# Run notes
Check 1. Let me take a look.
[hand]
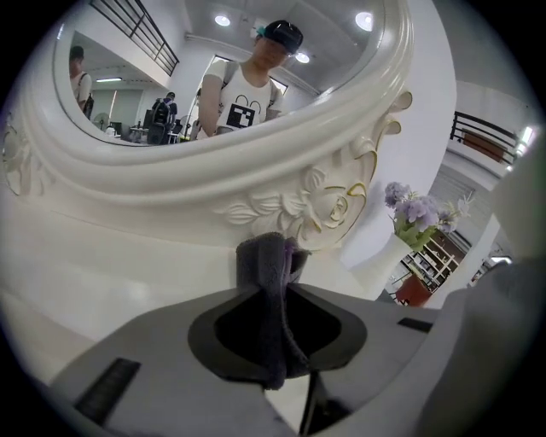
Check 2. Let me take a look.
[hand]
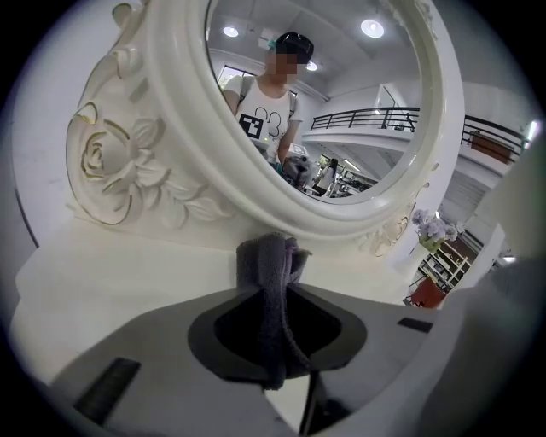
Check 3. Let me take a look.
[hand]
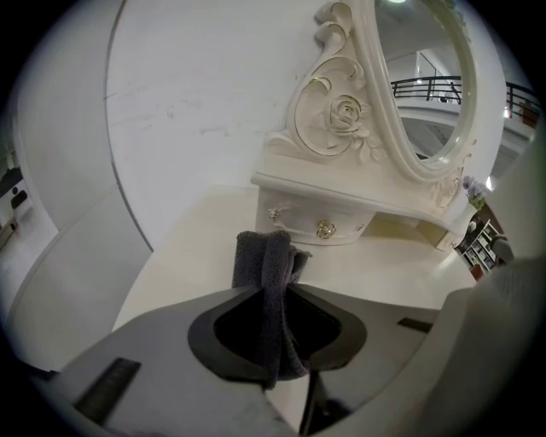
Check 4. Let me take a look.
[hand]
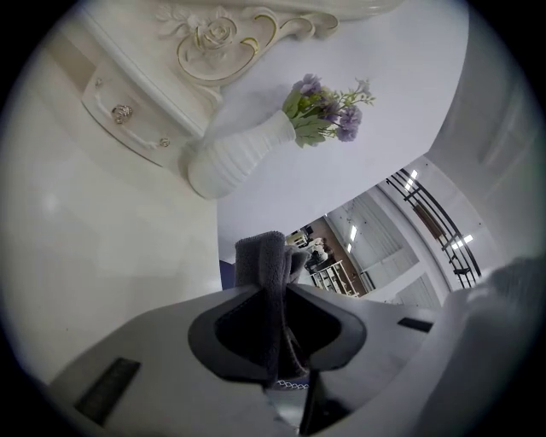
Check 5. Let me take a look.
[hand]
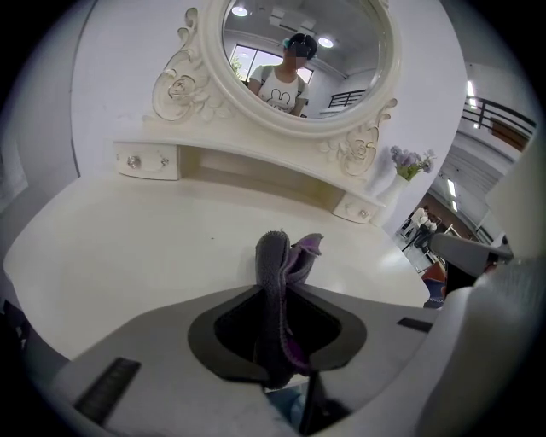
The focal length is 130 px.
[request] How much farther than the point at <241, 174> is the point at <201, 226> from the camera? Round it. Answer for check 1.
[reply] 1 inch.
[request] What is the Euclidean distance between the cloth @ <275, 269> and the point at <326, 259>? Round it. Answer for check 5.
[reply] 5 inches.
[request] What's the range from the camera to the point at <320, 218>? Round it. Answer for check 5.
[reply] 12 inches.
